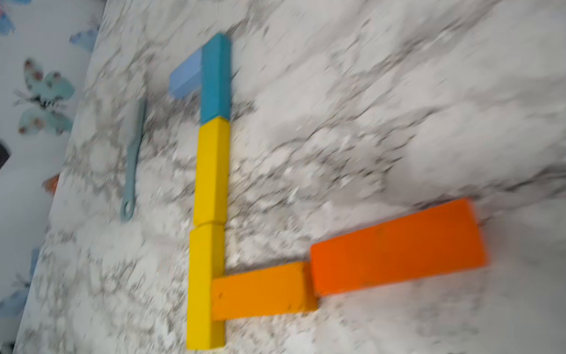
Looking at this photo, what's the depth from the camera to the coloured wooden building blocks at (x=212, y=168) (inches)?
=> 10.7 inches
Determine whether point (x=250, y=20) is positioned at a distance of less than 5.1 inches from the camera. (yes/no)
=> No
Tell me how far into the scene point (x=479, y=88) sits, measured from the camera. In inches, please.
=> 6.4 inches
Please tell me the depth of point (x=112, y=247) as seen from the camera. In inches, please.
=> 15.7 inches
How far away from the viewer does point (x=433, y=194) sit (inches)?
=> 6.4 inches
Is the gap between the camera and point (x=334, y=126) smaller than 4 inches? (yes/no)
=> No
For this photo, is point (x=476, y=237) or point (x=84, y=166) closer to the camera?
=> Point (x=476, y=237)
